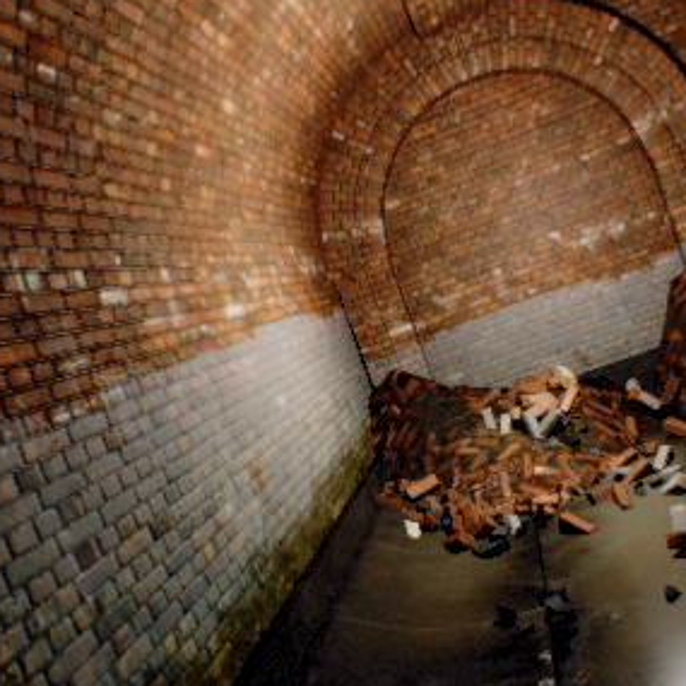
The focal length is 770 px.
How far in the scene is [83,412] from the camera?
3453 millimetres

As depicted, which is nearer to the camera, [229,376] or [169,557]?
[169,557]

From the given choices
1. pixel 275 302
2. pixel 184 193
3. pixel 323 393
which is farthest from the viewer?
pixel 323 393

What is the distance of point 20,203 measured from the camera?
344 centimetres

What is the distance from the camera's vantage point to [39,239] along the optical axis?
352cm

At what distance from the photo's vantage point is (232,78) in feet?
18.7

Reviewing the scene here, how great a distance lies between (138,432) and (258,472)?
1352mm

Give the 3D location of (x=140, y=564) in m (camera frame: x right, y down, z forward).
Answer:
(-0.86, 0.97, 3.46)

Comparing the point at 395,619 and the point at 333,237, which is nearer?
the point at 395,619

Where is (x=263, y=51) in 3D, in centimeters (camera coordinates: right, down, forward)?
(-56, -220, 602)

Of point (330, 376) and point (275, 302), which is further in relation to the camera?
point (330, 376)

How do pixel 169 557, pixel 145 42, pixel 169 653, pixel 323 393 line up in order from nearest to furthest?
1. pixel 169 653
2. pixel 169 557
3. pixel 145 42
4. pixel 323 393

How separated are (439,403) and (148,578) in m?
5.11

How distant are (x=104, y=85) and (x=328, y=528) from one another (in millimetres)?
3455

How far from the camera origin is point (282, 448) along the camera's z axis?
221 inches

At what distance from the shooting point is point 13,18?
338 cm

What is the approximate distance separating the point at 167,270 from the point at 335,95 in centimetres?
423

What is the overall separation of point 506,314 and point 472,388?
0.98m

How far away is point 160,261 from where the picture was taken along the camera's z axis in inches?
183

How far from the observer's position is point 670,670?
143 inches

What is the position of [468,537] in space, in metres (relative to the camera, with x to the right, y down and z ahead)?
(1.00, 1.53, 5.92)

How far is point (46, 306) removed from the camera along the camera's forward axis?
3.45m

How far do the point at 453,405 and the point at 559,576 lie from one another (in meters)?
3.16
